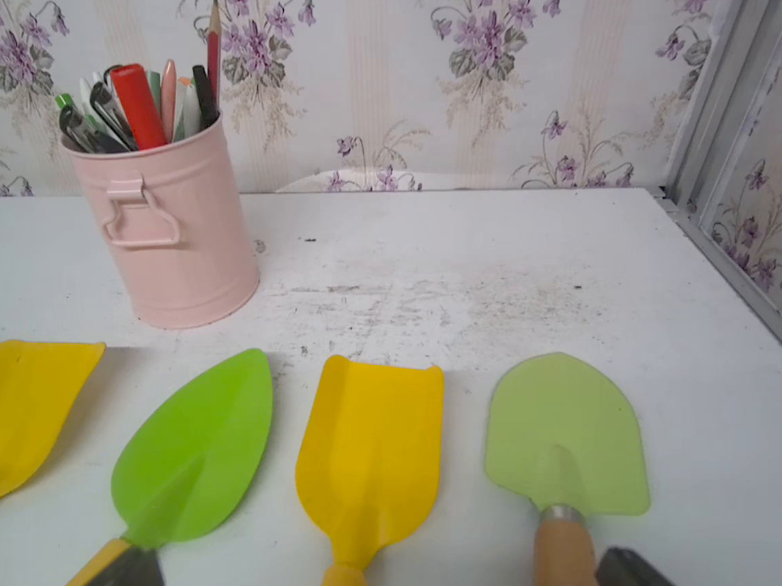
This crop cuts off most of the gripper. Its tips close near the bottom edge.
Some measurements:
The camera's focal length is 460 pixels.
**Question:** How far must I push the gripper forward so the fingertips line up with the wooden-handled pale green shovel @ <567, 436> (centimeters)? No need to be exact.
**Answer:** It's 13 cm.

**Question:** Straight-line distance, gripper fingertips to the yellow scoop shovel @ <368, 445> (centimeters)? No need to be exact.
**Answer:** 13 cm in a straight line.

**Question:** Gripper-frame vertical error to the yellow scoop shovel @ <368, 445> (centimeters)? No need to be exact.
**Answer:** In the end effector's frame, the vertical correction needed to align with the yellow scoop shovel @ <368, 445> is 7 cm down.

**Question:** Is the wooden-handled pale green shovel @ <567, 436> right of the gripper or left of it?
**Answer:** From what I can see, right.

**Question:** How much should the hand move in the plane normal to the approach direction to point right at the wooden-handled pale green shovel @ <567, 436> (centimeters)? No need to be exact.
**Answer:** Move the gripper 11 cm right and 7 cm down.

